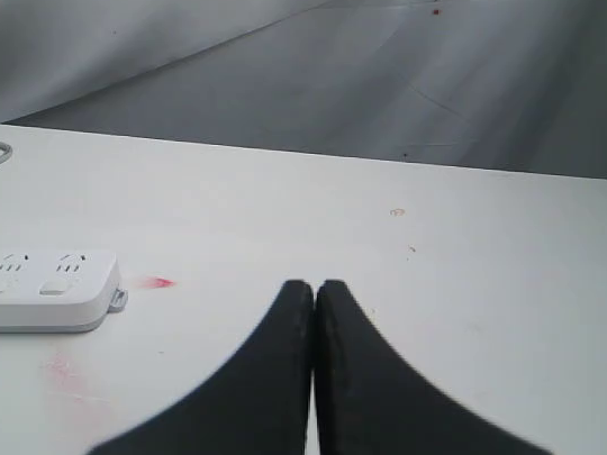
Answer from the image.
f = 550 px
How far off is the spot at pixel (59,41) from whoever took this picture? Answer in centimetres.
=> 98.8
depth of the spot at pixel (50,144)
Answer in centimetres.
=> 68.6
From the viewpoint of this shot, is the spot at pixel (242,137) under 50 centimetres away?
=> No.
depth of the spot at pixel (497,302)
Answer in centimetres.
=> 45.9
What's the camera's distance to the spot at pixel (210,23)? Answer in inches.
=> 37.3
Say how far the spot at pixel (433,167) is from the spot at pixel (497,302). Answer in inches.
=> 10.2
